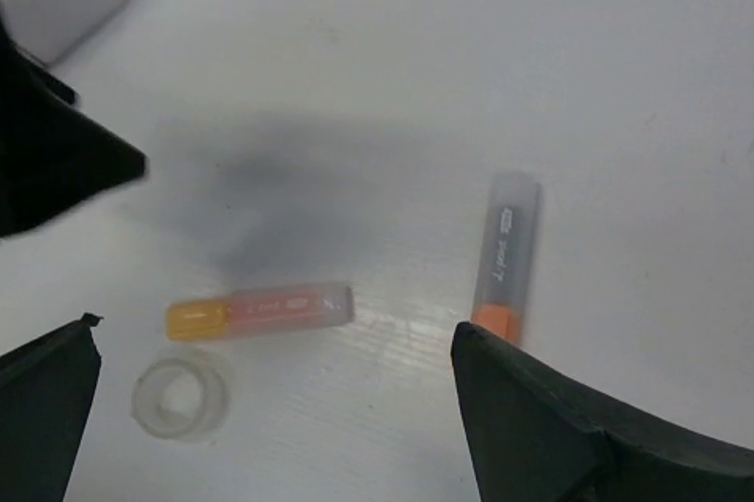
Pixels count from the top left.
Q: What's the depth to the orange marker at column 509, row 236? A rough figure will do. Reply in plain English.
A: 32 cm from the camera.
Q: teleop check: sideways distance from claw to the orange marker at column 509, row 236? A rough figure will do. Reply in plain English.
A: About 12 cm right, I think.
